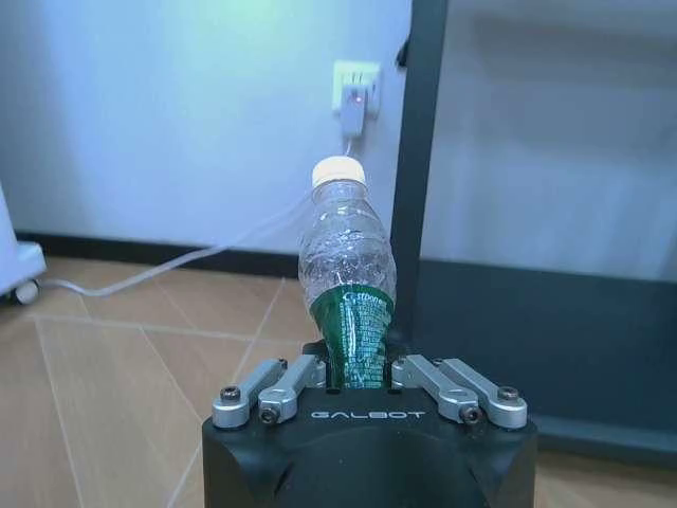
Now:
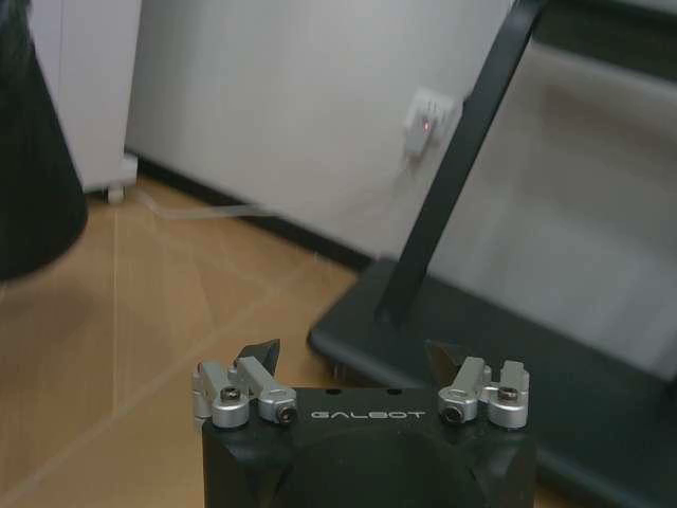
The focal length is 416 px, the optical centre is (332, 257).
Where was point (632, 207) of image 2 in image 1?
[560, 32]
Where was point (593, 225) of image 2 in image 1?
[525, 64]
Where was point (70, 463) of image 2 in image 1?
out of view
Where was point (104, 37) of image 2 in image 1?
out of view
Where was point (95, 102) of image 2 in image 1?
out of view
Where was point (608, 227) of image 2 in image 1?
[540, 61]
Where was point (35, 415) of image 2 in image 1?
out of view
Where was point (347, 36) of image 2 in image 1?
out of view
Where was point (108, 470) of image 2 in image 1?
out of view
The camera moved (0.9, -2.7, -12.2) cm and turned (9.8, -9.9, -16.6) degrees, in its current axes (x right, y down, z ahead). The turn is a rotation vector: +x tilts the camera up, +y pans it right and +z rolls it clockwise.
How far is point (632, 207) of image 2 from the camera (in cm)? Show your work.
In image 1: (560, 32)
Lens distortion: small
Without the rotation = (560, 32) rotated by (-9.8, 9.9, 16.6) degrees = (695, 181)
Parallax in x = 695 - 632 = 63 px
Pixels from centre = 695 - 332 = 363 px
Depth = (focal length * move right - pixels from centre * move ahead) / parallax = (416 * 0.9 - 363 * (-12.2)) / 63 = (374.4 - (-4428.6)) / 63 = 4803 / 63 = 76.2 cm
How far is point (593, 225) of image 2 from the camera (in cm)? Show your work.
In image 1: (525, 64)
Lens distortion: small
Without the rotation = (525, 64) rotated by (-9.8, 9.9, 16.6) degrees = (648, 204)
Parallax in x = 648 - 593 = 55 px
Pixels from centre = 648 - 332 = 316 px
Depth = (focal length * move right - pixels from centre * move ahead) / parallax = (416 * 0.9 - 316 * (-12.2)) / 55 = (374.4 - (-3855.2)) / 55 = 4229.6 / 55 = 76.9 cm
